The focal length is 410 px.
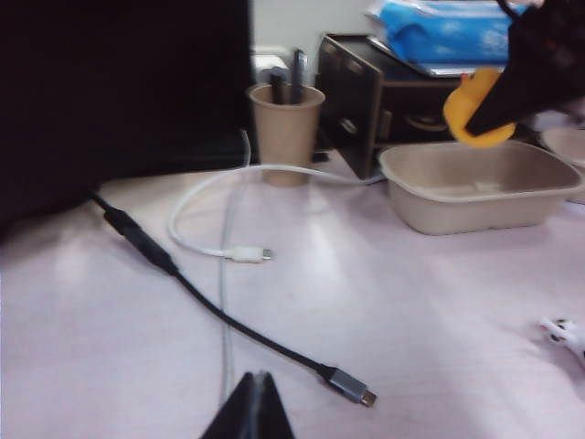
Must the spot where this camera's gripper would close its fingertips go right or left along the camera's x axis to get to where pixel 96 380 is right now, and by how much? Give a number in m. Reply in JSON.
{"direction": "left", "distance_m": 0.111}

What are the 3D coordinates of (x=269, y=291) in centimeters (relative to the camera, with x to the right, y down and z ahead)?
(-2.4, 5.3, 31.3)

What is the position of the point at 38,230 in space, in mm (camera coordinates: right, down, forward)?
(-228, 9, 364)

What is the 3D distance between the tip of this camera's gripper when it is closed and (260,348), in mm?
180

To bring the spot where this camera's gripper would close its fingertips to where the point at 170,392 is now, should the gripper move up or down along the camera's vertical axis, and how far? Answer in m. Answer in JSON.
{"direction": "down", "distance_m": 0.061}

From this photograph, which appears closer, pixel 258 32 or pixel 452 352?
pixel 452 352

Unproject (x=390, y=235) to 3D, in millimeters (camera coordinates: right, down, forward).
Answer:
(83, 14, 381)

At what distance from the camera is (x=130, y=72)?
32.2cm

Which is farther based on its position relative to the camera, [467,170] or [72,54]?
[467,170]

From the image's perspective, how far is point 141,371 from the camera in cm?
25.2

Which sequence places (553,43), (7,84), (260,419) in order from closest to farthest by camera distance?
(260,419) → (553,43) → (7,84)

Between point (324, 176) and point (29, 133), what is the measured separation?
0.254 m

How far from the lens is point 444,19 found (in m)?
0.419

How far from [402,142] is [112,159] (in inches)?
11.10

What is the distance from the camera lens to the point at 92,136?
321 mm

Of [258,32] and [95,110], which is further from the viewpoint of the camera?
[258,32]

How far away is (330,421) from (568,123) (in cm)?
47.1

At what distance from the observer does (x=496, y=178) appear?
18.16 inches

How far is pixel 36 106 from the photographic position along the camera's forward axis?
0.280 m

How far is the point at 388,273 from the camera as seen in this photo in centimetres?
33.6

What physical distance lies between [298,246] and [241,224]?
0.061m

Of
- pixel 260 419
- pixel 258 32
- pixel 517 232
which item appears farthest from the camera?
pixel 258 32

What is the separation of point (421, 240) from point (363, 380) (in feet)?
0.529

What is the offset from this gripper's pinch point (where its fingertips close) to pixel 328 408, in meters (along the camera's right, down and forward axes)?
(0.025, 0.068, 0.141)

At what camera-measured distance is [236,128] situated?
436mm

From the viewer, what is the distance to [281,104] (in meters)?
0.394
